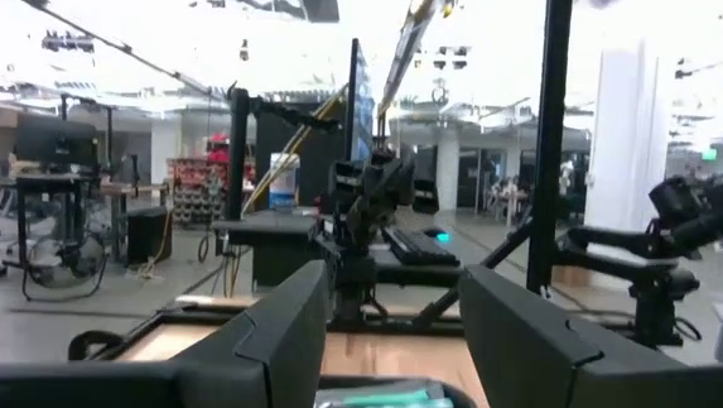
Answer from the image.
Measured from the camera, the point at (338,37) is 4.39 meters away.
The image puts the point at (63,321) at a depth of 2.83 meters.
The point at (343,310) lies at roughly 0.76 meters from the camera.
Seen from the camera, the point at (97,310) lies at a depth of 3.01 meters.
